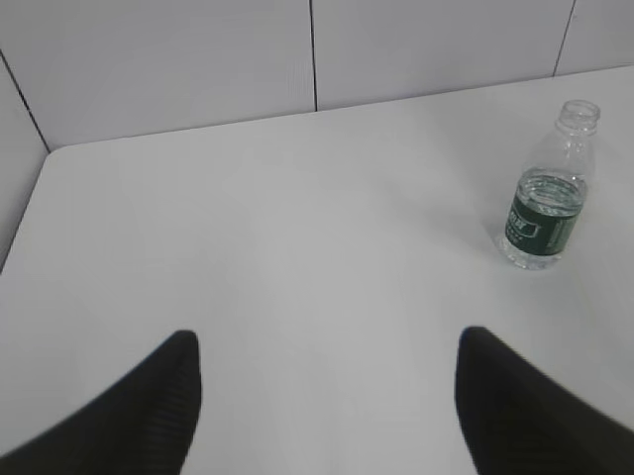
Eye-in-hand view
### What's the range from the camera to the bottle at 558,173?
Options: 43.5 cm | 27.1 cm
43.5 cm

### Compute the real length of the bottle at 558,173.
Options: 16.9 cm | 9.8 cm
16.9 cm

